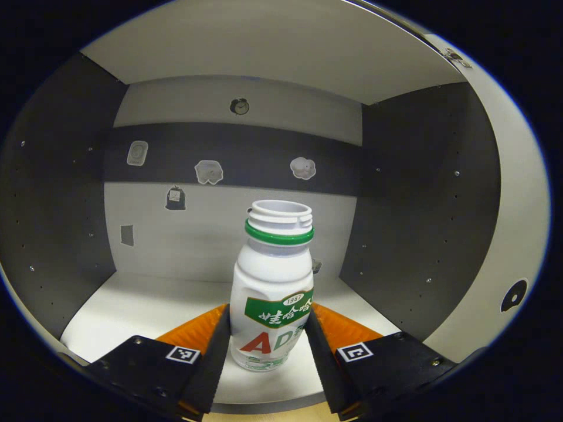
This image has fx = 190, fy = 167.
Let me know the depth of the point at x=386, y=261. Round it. 28 centimetres
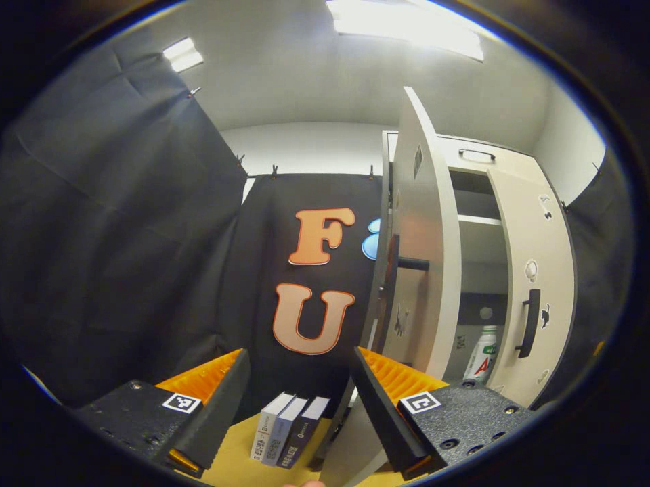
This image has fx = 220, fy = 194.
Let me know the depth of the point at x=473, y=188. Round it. 52 centimetres
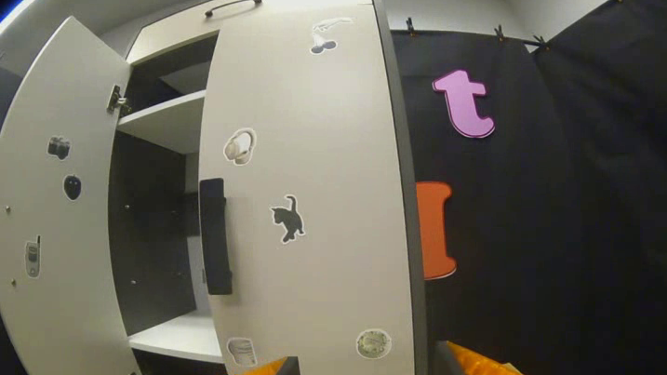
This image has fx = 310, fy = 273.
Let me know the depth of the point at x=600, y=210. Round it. 64 centimetres
